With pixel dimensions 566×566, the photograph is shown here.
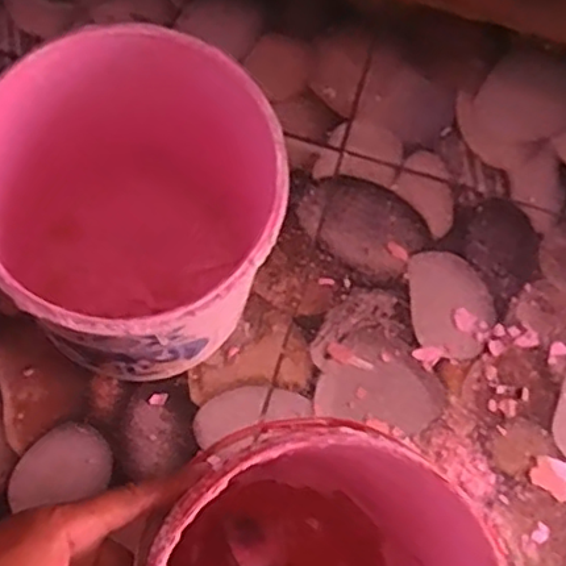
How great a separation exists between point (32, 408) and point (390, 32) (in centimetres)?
43.4

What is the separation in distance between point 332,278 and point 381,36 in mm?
221

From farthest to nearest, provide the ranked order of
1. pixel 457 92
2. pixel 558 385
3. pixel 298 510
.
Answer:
pixel 457 92
pixel 558 385
pixel 298 510

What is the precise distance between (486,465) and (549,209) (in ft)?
0.70

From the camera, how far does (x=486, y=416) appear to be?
58.5 cm

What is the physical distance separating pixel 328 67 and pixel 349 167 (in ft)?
0.30

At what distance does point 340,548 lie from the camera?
531 mm

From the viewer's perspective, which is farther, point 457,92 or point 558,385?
point 457,92

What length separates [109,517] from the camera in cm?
34.6

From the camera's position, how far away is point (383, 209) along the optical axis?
24.53 inches

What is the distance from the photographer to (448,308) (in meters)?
0.60

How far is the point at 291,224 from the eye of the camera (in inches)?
23.91

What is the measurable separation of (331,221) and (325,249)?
25 mm

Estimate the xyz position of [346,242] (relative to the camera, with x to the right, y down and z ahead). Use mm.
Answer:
(48, -30, 609)

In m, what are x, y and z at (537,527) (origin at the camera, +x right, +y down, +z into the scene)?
(0.186, 0.182, 0.566)

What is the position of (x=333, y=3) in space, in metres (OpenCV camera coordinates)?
(0.039, -0.236, 0.672)

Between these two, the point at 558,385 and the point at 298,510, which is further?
the point at 558,385

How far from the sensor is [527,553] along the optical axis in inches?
22.02

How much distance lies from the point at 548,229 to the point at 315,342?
211 millimetres

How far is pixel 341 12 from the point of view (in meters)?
0.67

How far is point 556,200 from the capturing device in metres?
0.65

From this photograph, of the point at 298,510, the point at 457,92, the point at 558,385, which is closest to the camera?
the point at 298,510
